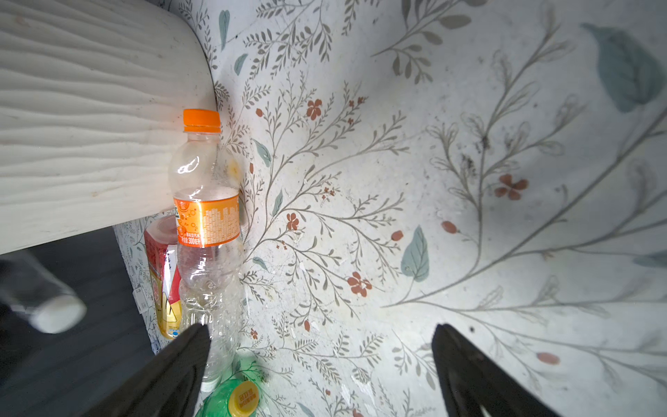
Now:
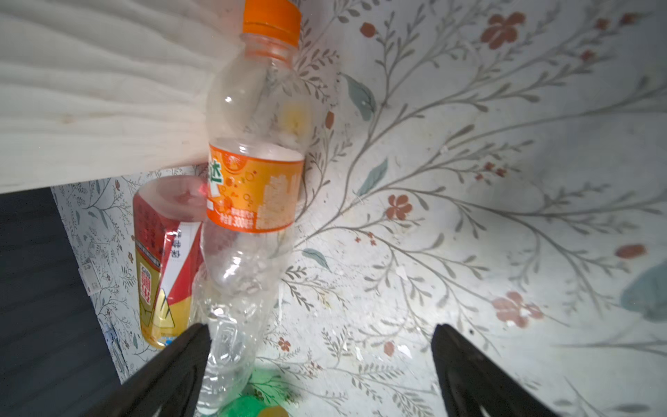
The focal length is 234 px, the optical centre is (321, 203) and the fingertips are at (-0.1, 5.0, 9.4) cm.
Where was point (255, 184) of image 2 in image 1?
[196, 216]
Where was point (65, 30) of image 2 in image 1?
[88, 155]
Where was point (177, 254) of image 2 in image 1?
[169, 267]
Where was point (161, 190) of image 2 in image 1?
[160, 226]
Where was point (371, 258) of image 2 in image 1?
[286, 259]
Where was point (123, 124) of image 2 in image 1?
[125, 191]
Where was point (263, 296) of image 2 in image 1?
[222, 292]
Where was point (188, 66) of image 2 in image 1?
[157, 153]
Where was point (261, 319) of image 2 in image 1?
[232, 313]
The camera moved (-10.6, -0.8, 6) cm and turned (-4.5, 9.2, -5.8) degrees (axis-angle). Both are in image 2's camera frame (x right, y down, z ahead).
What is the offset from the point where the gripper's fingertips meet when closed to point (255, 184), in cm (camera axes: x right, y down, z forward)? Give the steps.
In image 1: (196, 216)
Lens distortion: small
With the camera's turn undone = (196, 216) rotated by (4.5, -9.2, 5.8) degrees = (143, 182)
Disparity in x = 143 - 255 = -112 px
Pixels from centre = 143 - 321 = -178 px
Depth = (focal length * move right - pixels from centre * move ahead) / disparity = (234 * (-10.6) - (-178) * 6) / (-112) = (-2480.4 - (-1068)) / (-112) = -1412.4 / (-112) = 12.6 cm
Right of the camera = (x - centre x) * depth / focal length = (255 - 321) * 12.6 / 234 = -3.6 cm
Down from the camera = (y - centre y) * depth / focal length = (184 - 203) * 12.6 / 234 = -1.0 cm
Offset = (right, down, depth) - fingertips = (-3.6, -1.0, 12.6) - (-0.1, 5.0, 9.4) = (-3.5, -6.0, 3.2) cm
Would closing now pinch that exact spot? no
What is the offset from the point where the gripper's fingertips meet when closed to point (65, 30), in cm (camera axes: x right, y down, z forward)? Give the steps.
In image 1: (88, 155)
Lens distortion: small
With the camera's turn undone = (88, 155) rotated by (4.5, -9.2, 5.8) degrees = (-1, 92)
Disparity in x = -1 - 65 = -66 px
Pixels from centre = -1 - 321 = -322 px
Depth = (focal length * move right - pixels from centre * move ahead) / disparity = (234 * (-10.6) - (-322) * 6) / (-66) = (-2480.4 - (-1932)) / (-66) = -548.4 / (-66) = 8.3 cm
Right of the camera ~ -9.2 cm
Down from the camera ~ -5.8 cm
Offset = (right, down, depth) - fingertips = (-9.2, -5.8, 8.3) - (-0.1, 5.0, 9.4) = (-9.1, -10.8, -1.1) cm
Would closing now pinch that exact spot? no
